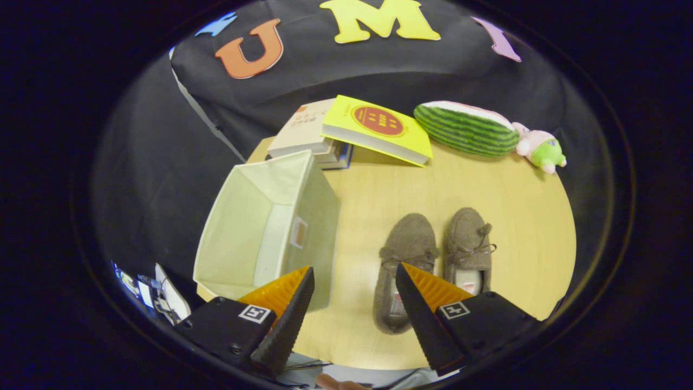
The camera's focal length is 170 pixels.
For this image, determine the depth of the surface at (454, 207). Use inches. Approx. 12.4 inches
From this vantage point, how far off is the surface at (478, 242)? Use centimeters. Approx. 20.4 centimeters
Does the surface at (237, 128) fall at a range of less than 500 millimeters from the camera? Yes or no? No
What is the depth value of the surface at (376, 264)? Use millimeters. Approx. 288 millimeters
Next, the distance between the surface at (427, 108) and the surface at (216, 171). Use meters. Approx. 0.974 meters
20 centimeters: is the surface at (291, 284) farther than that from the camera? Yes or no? No
